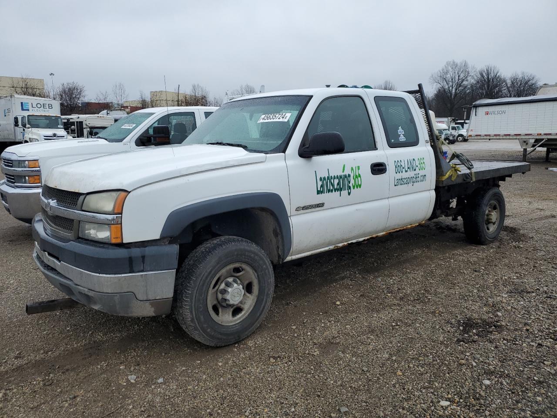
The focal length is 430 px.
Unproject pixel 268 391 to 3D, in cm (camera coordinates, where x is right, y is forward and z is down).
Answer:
(-6, 270, 115)

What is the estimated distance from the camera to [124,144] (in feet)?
21.6

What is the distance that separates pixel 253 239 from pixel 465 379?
1.84 m

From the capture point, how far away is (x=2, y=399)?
2.65 meters

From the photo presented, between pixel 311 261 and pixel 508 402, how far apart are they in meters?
2.91

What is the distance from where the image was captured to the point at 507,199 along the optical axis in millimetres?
9602

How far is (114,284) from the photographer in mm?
2699

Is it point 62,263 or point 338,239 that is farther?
point 338,239

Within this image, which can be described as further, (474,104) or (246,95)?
(474,104)

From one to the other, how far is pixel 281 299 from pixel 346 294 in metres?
0.64

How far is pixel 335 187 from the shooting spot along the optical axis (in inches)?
148

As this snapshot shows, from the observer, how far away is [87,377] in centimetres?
288

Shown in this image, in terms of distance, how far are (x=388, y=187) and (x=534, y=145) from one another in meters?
16.9

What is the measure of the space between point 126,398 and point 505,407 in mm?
2275

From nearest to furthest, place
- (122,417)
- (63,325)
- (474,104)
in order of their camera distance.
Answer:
1. (122,417)
2. (63,325)
3. (474,104)

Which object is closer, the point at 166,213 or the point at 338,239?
the point at 166,213

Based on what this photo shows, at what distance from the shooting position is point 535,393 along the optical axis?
2639mm

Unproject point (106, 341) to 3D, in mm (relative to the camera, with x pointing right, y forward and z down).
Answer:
(-1344, 3363, 1031)

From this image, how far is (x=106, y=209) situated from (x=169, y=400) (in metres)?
1.24

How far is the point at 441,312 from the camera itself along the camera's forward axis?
12.4 feet

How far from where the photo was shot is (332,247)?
12.9 ft

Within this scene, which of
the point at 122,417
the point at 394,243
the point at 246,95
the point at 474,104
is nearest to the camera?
the point at 122,417

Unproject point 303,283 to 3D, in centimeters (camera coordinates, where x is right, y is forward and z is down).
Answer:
(27, 453, 78)
